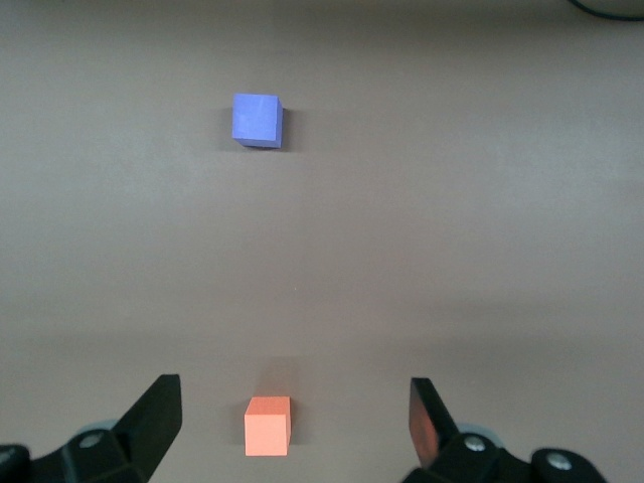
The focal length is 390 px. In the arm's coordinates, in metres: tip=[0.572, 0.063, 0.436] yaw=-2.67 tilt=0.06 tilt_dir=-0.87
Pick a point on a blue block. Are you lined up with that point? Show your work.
Blue block: at (256, 111)
Where the gripper would land: (319, 266)
Error right in the picture ≈ -0.082 m
Error up in the picture ≈ 0.219 m
Picture right, in the arm's axes = (cos(yaw), sin(yaw)) = (cos(-2.67), sin(-2.67)) = (-0.891, -0.454)
Picture up, in the arm's axes = (-sin(yaw), cos(yaw)) = (0.454, -0.891)
Move = error right · picture right + error up · picture up = -0.082 · (-0.891, -0.454) + 0.219 · (0.454, -0.891) = (0.172, -0.158) m
Target = tip + move = (0.572, 0.063) + (0.172, -0.158) = (0.744, -0.095) m
Distance to move = √(0.172² + (-0.158)²) = 0.234 m
Lined up (within 0.02 m)? 0.234 ≥ 0.02, so no
